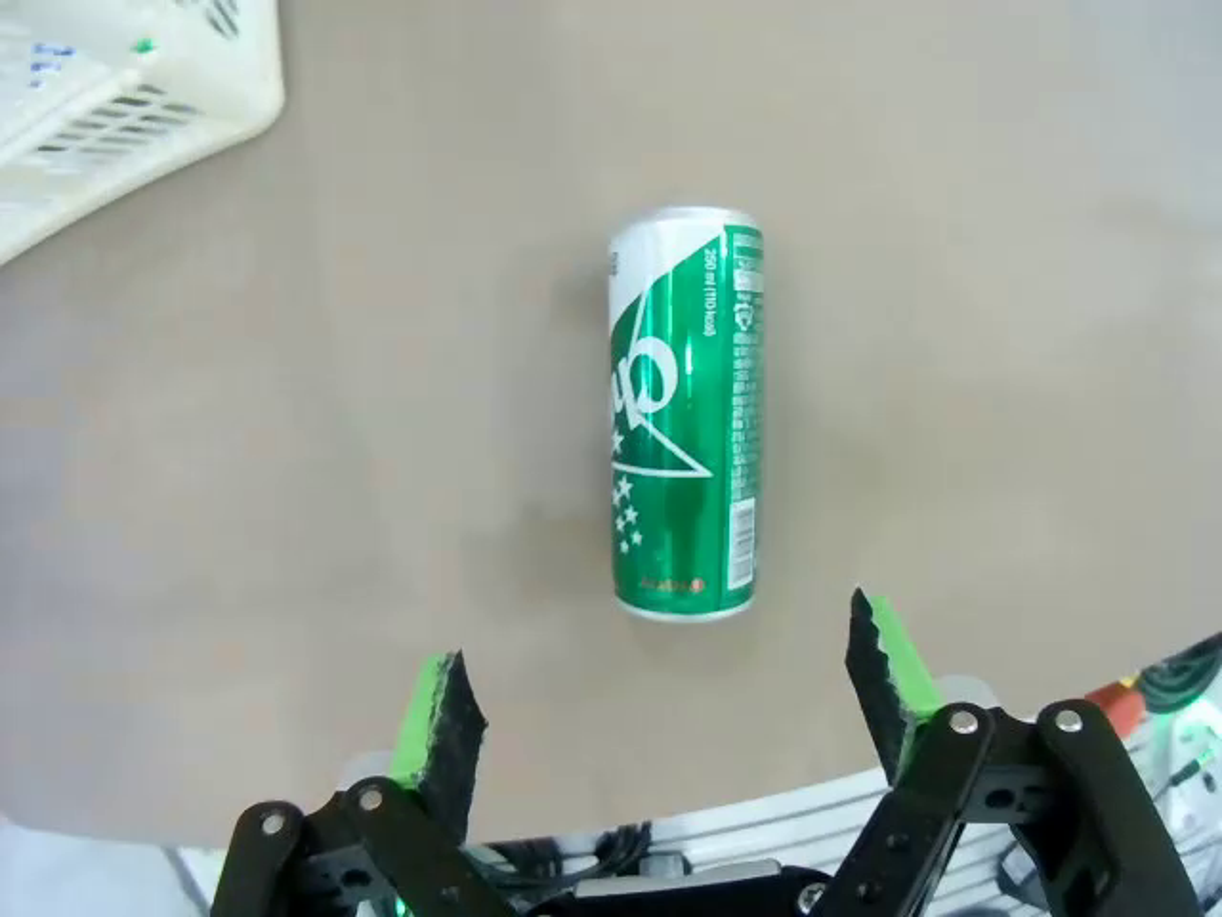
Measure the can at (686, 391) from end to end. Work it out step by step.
True size ≈ 13.3 cm
Edges: (686, 207), (686, 619)
Size in pixels = 619 - 207 = 412 px
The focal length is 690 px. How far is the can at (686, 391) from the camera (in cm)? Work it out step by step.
Depth = focal length · true size / size in pixels = 690 · 13.3 / 412 = 22.3 cm
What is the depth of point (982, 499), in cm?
27.0
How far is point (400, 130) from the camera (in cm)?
24.1
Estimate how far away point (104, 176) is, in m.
0.211
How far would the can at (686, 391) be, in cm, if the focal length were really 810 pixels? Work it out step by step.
Depth = focal length · true size / size in pixels = 810 · 13.3 / 412 = 26.1 cm
